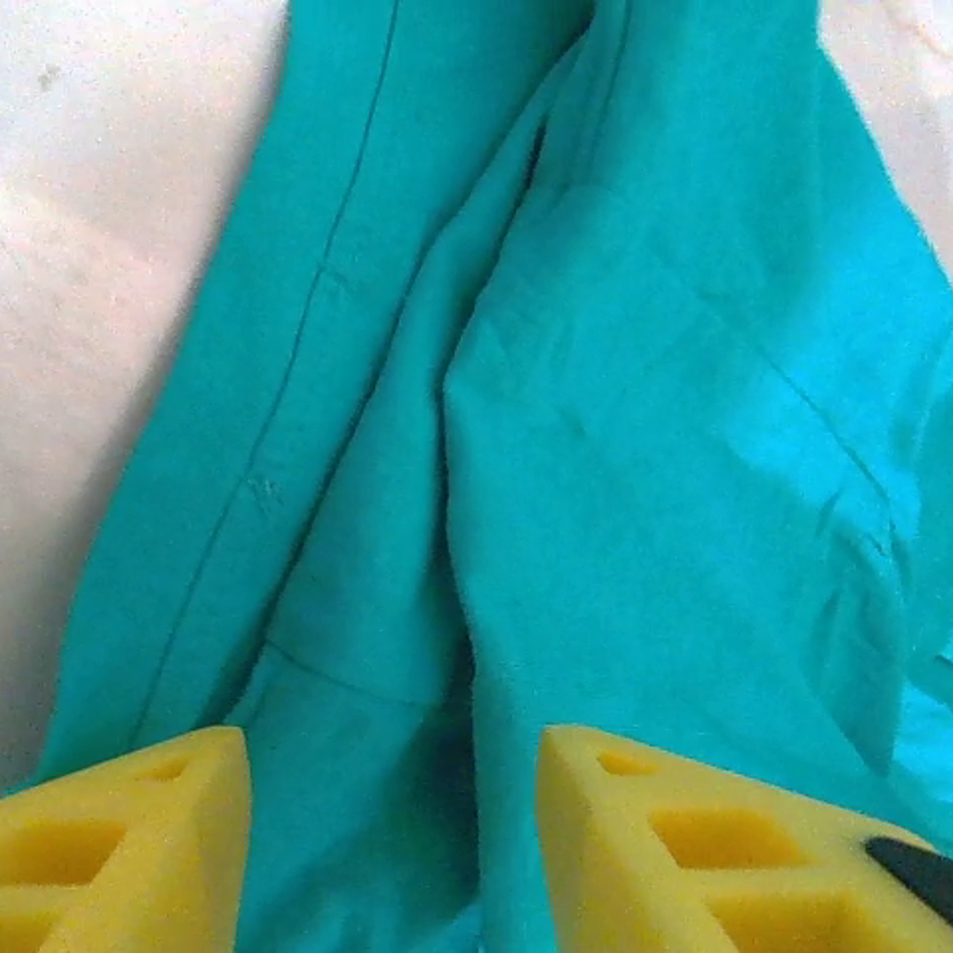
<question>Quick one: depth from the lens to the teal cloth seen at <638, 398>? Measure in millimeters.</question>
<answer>153</answer>
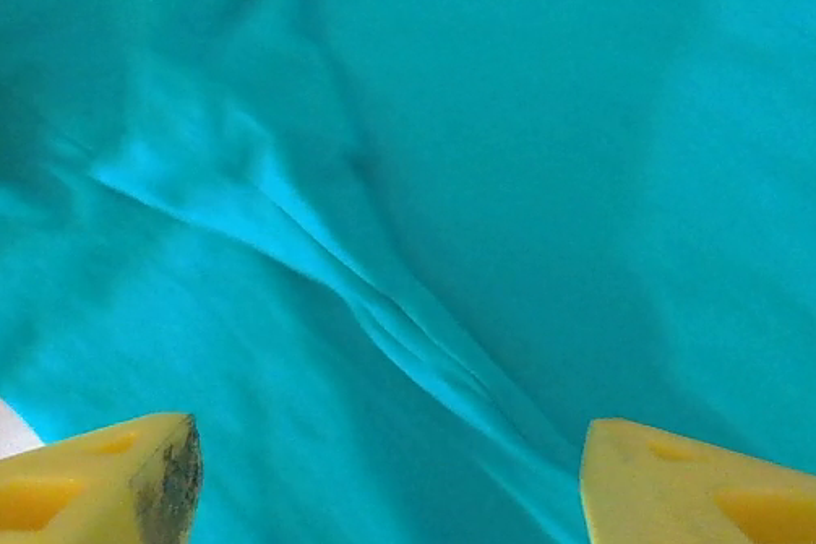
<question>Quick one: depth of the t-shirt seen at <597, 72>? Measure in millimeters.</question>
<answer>179</answer>
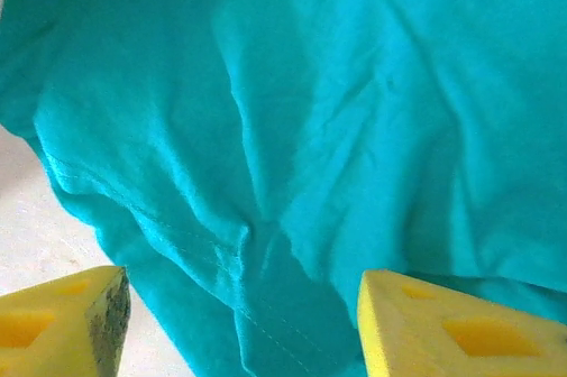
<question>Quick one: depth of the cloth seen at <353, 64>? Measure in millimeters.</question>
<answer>143</answer>
